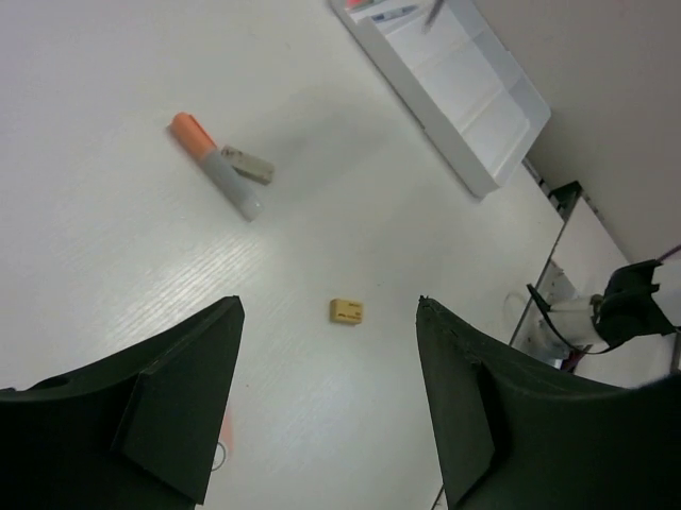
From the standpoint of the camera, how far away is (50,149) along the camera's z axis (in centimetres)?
33.4

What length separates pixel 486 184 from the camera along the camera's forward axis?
59.0 cm

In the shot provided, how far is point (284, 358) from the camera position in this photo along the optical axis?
39.1cm

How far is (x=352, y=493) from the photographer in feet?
1.281

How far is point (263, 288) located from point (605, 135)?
0.655 metres

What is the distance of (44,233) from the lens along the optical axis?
31.6 centimetres

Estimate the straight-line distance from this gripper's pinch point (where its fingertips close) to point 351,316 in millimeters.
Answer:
286

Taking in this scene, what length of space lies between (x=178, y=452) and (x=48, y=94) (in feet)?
1.220

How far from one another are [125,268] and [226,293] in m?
0.086

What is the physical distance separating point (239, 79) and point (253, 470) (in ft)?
1.274

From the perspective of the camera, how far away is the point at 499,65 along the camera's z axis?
72.9cm

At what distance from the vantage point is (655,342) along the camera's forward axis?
780 millimetres

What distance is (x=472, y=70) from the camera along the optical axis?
0.704 metres

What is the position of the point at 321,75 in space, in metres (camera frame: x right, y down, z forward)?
(-0.028, -0.224, 0.517)

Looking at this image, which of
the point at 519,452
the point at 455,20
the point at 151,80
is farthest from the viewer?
the point at 455,20

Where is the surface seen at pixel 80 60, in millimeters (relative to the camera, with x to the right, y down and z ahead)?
(-234, -173, 366)

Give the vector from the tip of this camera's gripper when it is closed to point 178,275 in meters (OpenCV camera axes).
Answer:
(-0.137, -0.001, 0.211)

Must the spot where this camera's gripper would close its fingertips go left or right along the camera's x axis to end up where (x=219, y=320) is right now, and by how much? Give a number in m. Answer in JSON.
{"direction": "left", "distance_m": 0.031}

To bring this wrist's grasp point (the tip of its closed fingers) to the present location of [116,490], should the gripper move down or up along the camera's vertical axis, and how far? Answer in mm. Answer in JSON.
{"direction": "down", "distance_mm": 23}

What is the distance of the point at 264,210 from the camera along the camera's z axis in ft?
1.386

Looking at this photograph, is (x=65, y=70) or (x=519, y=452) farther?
(x=65, y=70)

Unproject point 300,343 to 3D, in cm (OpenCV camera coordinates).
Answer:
(-4.3, 8.6, 40.4)

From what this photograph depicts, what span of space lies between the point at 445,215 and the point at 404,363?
0.217 meters

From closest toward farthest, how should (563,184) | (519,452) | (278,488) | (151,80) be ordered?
1. (519,452)
2. (278,488)
3. (151,80)
4. (563,184)

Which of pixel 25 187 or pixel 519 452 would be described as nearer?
pixel 519 452

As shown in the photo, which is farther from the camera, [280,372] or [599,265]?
[599,265]

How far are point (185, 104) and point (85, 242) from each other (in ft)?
0.549
